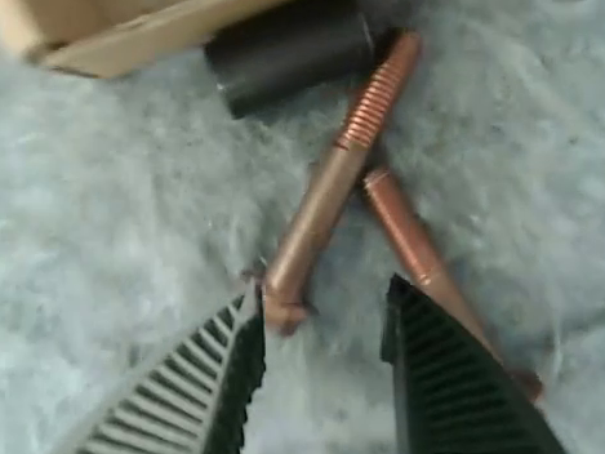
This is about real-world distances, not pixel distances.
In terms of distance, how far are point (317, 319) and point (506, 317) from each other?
0.046 m

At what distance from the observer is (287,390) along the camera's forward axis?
0.476 ft

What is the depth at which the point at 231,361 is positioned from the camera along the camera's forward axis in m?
0.102

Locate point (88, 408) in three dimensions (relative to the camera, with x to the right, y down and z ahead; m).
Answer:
(-0.054, 0.046, 0.148)

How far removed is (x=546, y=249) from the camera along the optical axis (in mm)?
138

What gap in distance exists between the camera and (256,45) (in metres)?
0.127

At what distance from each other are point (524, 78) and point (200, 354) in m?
0.095

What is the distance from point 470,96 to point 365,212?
0.120ft

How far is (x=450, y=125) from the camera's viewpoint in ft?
0.447

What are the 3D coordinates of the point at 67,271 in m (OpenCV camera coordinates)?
(-0.057, 0.011, 0.145)

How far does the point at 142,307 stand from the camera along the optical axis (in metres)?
0.145

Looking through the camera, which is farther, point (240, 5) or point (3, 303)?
point (3, 303)

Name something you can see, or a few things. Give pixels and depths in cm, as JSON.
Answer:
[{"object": "cardboard box", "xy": [174, 29], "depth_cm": 11.5}, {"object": "loose sleeve", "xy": [290, 49], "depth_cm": 12.7}, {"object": "bolt", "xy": [334, 182], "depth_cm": 13.4}, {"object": "grey tabletop", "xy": [586, 93], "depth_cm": 13.4}]

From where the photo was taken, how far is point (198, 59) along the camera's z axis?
13.8 centimetres

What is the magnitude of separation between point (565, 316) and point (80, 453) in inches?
4.39

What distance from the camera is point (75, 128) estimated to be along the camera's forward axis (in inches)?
5.57
